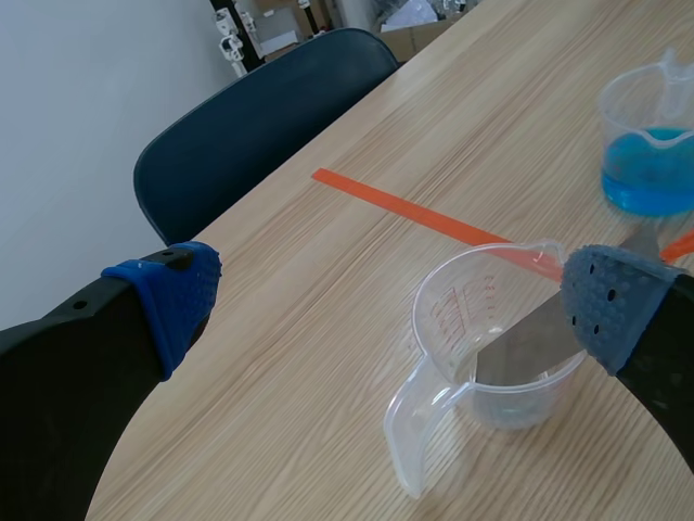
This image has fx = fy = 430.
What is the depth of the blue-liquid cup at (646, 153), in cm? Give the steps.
Actual size ≈ 11.2 cm
Edge pixels: (646, 66), (646, 214)
Size in pixels = 214 - 66 = 148 px
Distance = focal length * actual size / size in pixels = 430 * 11.2 / 148 = 32.5 cm
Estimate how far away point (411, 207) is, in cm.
43.1
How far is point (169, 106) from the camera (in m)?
1.350
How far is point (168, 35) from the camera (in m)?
1.390
